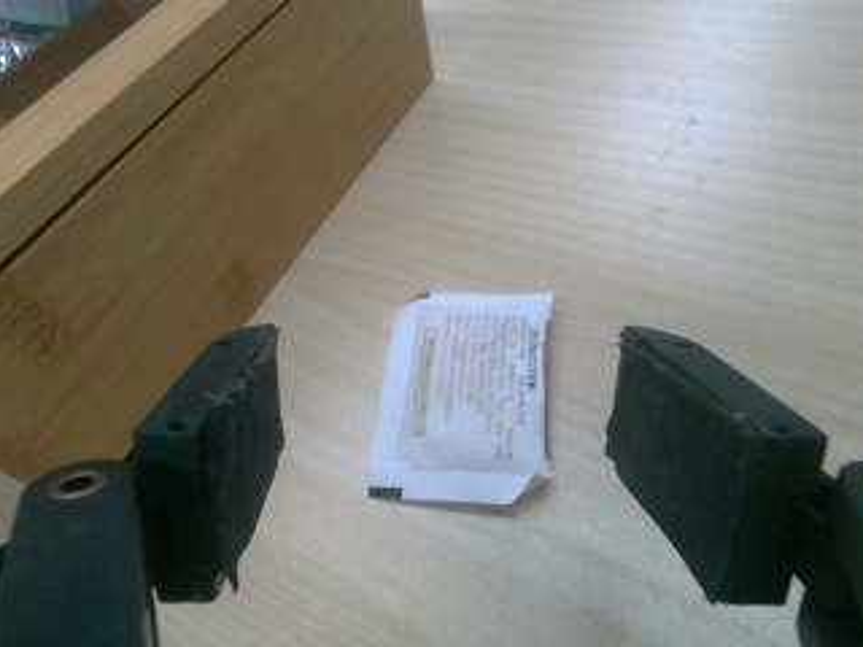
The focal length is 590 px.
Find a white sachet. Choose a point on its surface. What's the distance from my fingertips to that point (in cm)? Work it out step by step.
Where the fingertips would meet: at (439, 357), depth ≈ 11.2 cm
White sachet: at (470, 394), depth ≈ 16.7 cm
Ahead = object depth − fingertip depth = 16.7 − 11.2 = 5.5 cm
Right of the fingertips ≈ 1.3 cm
Down from the fingertips ≈ 1.4 cm
Total distance = √(ahead² + right² + down²) = √(5.5² + 1.3² + 1.4²) = 5.8 cm
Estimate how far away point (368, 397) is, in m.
0.180
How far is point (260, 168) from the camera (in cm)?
19.1
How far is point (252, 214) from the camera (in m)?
0.193
